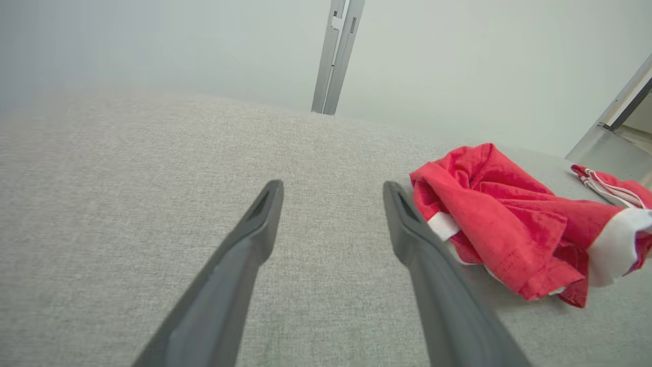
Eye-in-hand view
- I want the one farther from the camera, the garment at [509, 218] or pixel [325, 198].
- Pixel [325, 198].
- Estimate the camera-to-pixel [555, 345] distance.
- About 7.2 in.
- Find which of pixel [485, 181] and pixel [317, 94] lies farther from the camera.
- Pixel [317, 94].
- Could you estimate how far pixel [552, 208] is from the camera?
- About 7.6 in.
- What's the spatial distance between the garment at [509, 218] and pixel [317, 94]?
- About 24.0 in.
